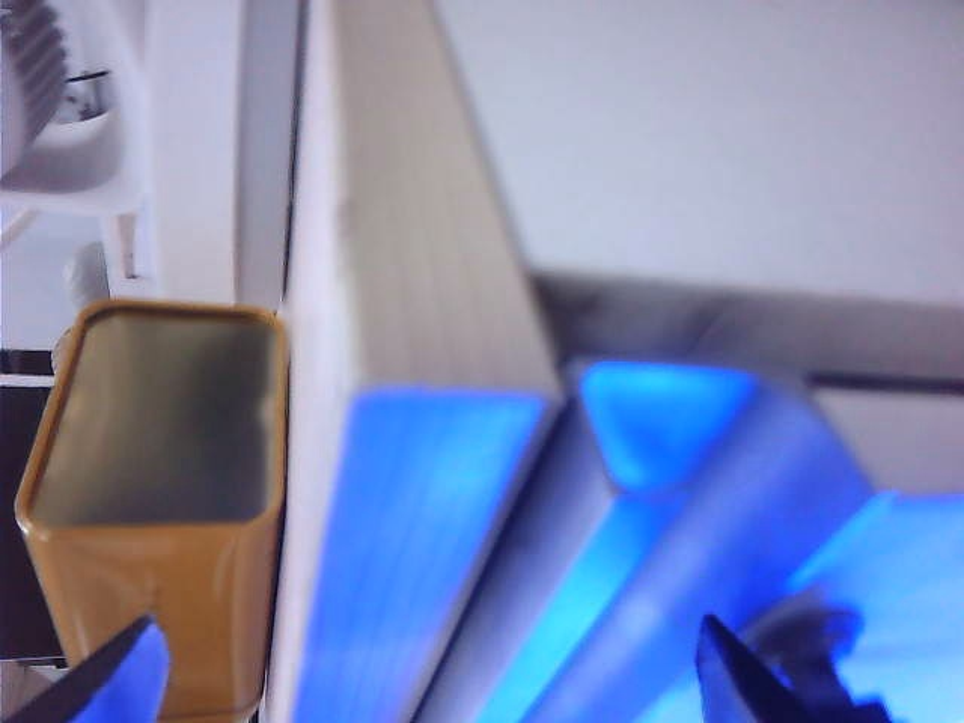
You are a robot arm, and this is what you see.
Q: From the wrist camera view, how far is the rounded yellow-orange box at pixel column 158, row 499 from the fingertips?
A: 4.2in
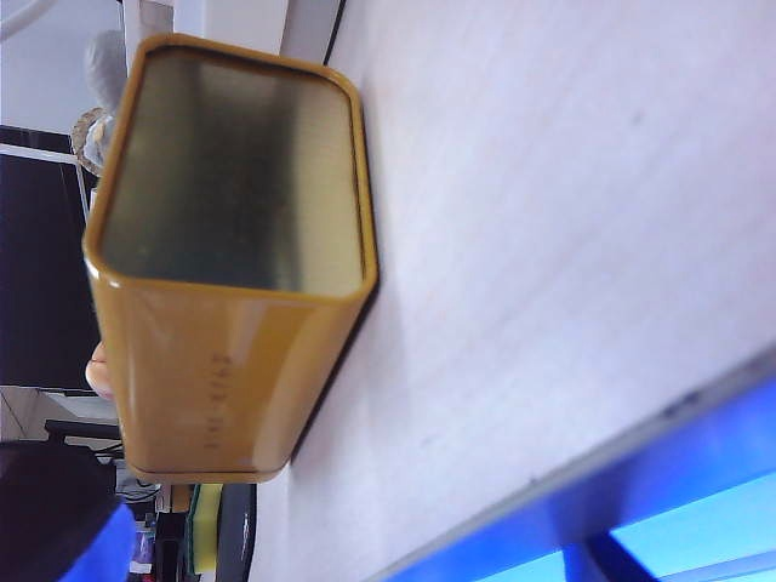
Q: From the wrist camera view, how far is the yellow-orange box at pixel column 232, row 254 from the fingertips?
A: 2.2in
